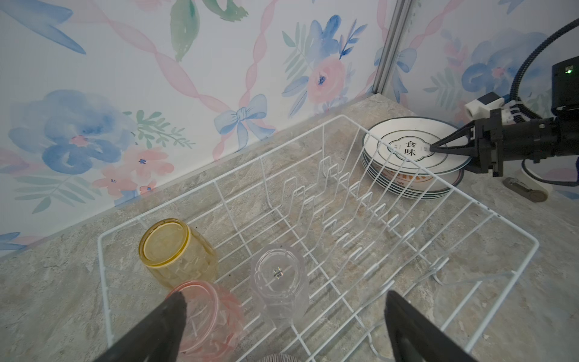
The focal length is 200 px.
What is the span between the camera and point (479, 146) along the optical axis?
0.343 metres

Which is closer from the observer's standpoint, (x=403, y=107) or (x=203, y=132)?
(x=203, y=132)

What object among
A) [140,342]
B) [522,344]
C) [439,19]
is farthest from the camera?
[439,19]

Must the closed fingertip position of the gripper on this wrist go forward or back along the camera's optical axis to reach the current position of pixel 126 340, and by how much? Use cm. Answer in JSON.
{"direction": "back", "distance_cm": 2.8}

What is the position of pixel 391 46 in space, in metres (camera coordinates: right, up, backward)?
(0.328, 0.400, -0.623)

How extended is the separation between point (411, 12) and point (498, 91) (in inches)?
11.74

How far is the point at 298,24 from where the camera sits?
0.449 meters

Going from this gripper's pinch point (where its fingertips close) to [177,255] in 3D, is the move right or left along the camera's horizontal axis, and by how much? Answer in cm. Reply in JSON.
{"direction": "left", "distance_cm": 13.1}

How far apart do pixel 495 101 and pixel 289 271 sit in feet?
1.570

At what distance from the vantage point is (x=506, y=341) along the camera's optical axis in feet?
0.919

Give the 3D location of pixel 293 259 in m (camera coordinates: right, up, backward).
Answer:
(0.010, -0.083, -0.245)

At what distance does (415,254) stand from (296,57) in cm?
46.6

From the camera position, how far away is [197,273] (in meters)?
0.284

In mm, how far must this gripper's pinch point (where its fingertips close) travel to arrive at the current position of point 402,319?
49

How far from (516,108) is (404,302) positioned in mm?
482

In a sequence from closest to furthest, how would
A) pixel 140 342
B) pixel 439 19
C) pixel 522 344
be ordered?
1. pixel 140 342
2. pixel 522 344
3. pixel 439 19

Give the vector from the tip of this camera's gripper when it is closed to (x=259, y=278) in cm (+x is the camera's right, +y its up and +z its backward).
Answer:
(-2.9, -4.9, -13.8)

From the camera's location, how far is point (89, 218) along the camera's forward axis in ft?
1.425

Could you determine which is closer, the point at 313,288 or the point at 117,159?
the point at 313,288

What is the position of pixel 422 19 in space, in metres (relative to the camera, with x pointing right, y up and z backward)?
(0.374, 0.421, -0.550)

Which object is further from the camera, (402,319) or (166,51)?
(166,51)

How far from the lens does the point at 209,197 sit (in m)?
0.442

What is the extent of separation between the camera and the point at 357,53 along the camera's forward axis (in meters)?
0.593

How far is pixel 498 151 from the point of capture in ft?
1.089

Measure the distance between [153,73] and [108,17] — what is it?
8.0 centimetres

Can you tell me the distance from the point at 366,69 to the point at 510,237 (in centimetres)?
54.2

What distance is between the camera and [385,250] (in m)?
0.361
